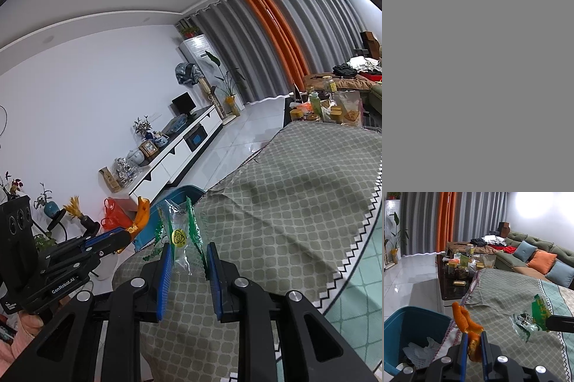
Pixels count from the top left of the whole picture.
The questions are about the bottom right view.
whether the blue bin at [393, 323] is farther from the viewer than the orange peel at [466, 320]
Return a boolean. true
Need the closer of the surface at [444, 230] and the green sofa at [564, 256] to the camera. the green sofa at [564, 256]
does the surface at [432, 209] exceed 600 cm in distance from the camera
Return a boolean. false
